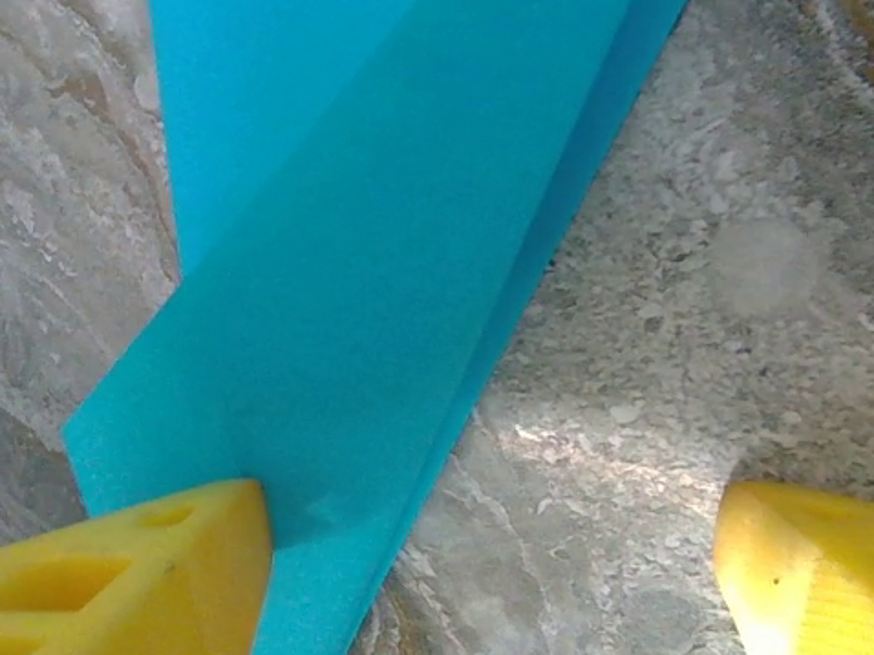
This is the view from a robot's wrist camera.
lateral correction for the creased teal paper sheet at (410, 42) ... Left.
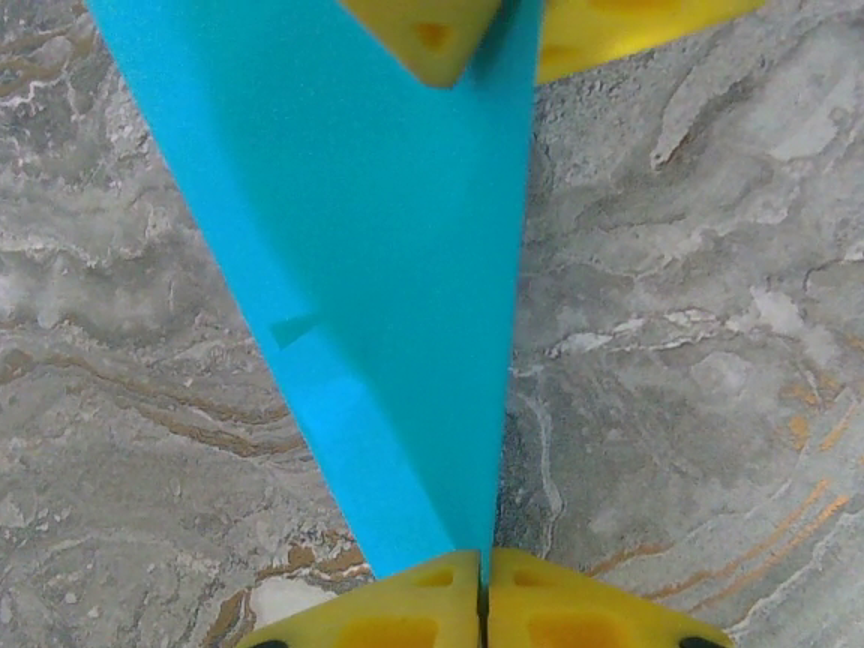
lateral correction for the teal paper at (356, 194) ... Left.
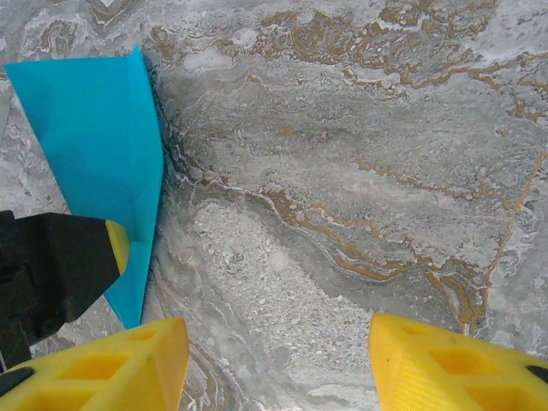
lateral correction for the teal paper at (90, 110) ... Left.
